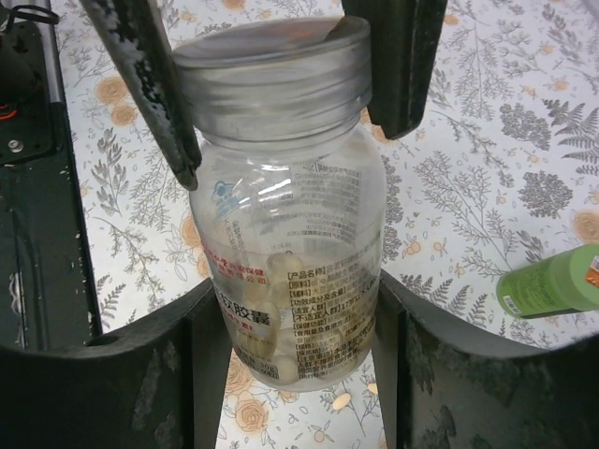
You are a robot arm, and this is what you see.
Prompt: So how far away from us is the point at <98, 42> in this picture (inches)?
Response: 18.3 inches

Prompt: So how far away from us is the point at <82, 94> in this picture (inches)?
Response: 17.3 inches

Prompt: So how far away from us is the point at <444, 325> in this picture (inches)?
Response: 3.4 inches

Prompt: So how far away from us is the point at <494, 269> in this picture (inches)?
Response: 15.1 inches

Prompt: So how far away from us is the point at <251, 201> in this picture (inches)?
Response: 3.0 inches

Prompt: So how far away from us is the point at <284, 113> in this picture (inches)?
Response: 2.5 inches

